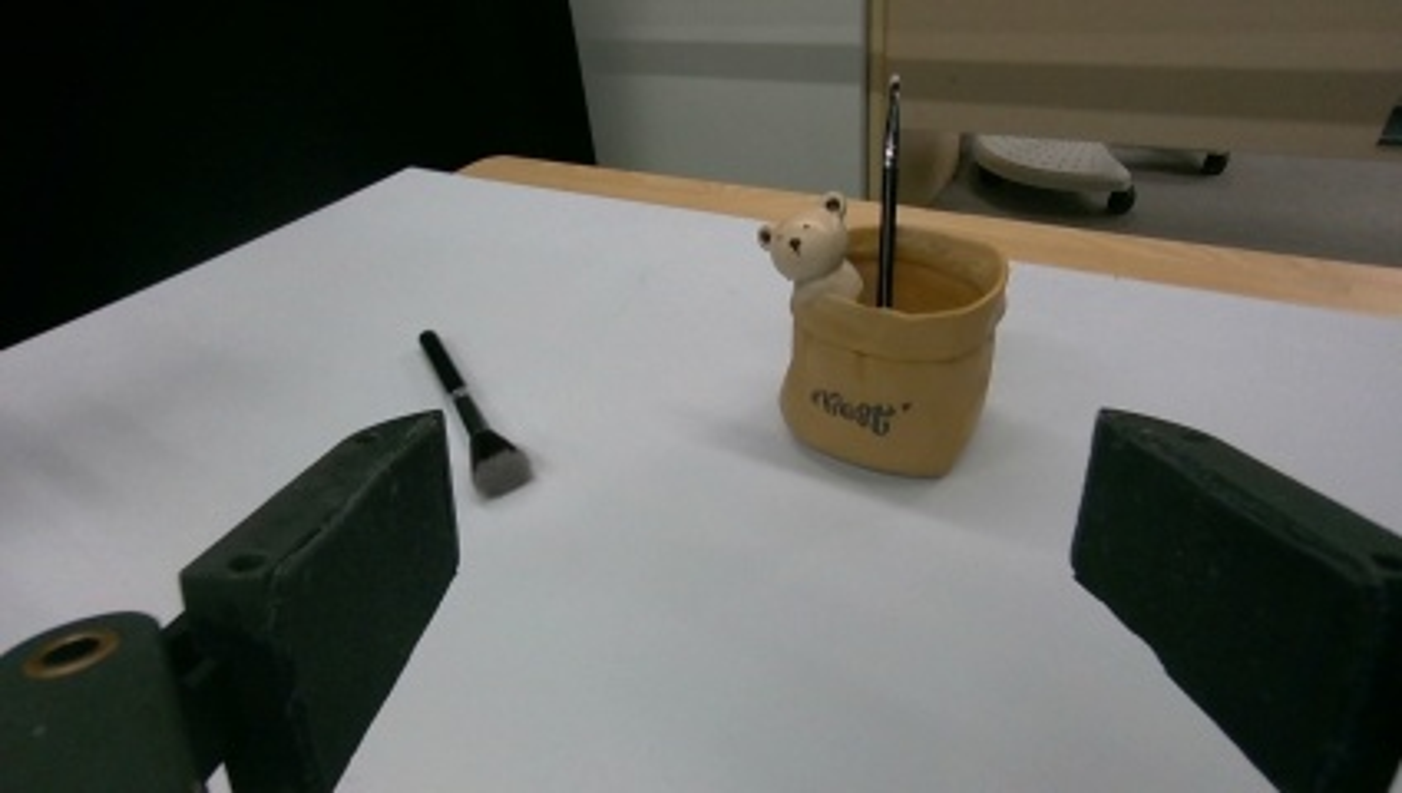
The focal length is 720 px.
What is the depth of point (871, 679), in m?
0.22
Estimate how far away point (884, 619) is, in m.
0.23
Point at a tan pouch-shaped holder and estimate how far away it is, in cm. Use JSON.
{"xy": [884, 391], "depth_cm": 25.9}
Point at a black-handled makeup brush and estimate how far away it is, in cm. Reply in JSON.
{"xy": [497, 460], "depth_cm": 29.9}
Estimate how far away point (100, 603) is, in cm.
28.3
